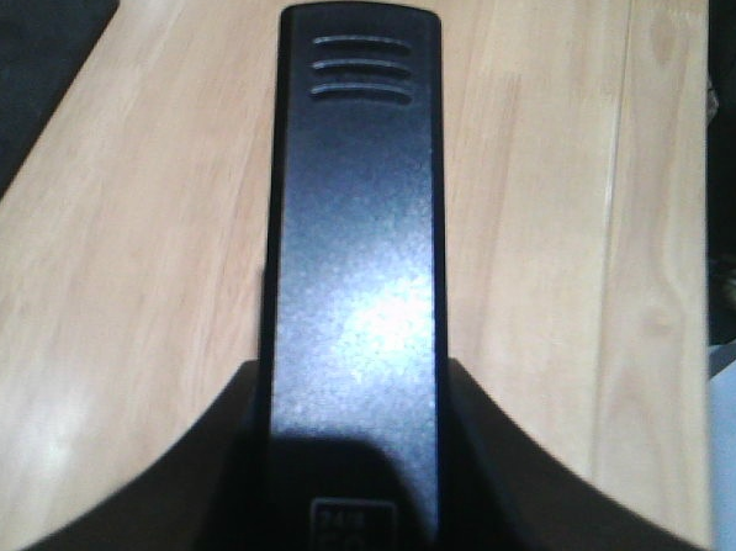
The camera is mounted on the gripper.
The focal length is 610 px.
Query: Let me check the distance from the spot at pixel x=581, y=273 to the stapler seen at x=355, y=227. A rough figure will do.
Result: It's about 183 mm.
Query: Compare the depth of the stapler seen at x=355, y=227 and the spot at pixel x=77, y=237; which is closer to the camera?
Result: the stapler seen at x=355, y=227
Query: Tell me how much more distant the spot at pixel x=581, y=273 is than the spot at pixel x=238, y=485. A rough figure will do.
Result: Looks like 186 mm.
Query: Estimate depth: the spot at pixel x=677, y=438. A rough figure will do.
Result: Its depth is about 236 mm.
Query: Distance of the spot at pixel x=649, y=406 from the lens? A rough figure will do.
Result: The depth is 241 mm.
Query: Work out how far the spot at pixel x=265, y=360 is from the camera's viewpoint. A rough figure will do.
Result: That's 93 mm.
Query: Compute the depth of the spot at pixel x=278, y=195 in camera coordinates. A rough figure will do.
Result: It's roughly 103 mm from the lens.
